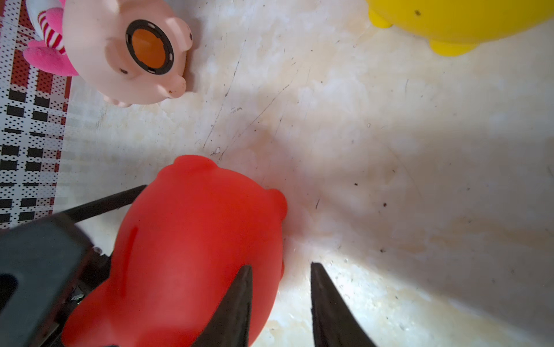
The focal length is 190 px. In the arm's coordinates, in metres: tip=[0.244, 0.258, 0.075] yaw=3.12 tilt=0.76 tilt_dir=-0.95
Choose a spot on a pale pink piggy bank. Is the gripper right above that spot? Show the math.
Pale pink piggy bank: at (127, 41)
Going straight down, the gripper lands at: (321, 249)
Error right in the image ≈ -0.153 m
Error up in the image ≈ 0.168 m
Image right, in the arm's axes = (cos(yaw), sin(yaw)) = (cos(3.12), sin(3.12)) = (-1.000, 0.022)
Image up, in the arm's axes = (-sin(yaw), cos(yaw)) = (-0.022, -1.000)
Move = error right × image right + error up × image up = -0.153 × (-1.000, 0.022) + 0.168 × (-0.022, -1.000) = (0.149, -0.171) m
Goal = tip + move = (0.244, 0.258) + (0.149, -0.171) = (0.393, 0.087) m
Length of the move = √(0.149² + (-0.171)²) = 0.227 m
Lined up (within 0.02 m)? 0.227 ≥ 0.02, so no
